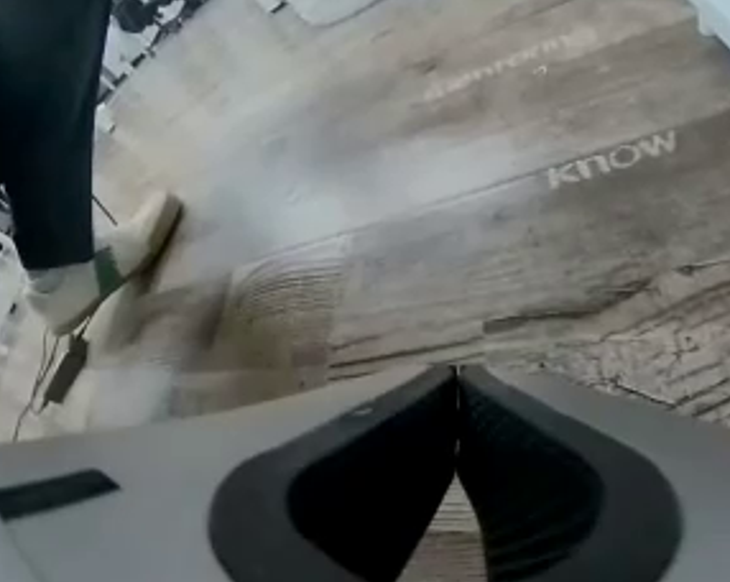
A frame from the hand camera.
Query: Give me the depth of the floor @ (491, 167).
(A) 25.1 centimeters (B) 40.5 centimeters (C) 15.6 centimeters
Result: A
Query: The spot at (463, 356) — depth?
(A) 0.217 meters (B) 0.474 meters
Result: A
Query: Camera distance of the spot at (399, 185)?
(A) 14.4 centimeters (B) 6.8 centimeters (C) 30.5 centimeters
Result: C
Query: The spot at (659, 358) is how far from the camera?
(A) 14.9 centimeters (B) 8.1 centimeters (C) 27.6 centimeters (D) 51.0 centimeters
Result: A
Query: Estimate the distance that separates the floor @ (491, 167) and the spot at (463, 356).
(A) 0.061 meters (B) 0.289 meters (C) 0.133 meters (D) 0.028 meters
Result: C
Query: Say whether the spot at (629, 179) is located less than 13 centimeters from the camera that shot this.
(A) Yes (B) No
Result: B
